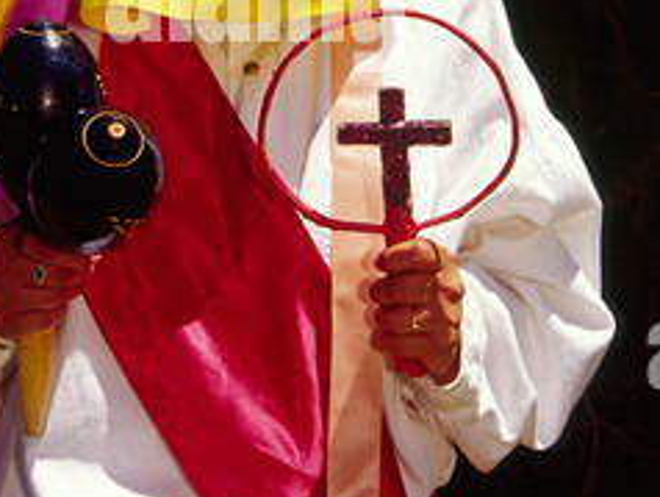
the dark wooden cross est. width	0.3 feet
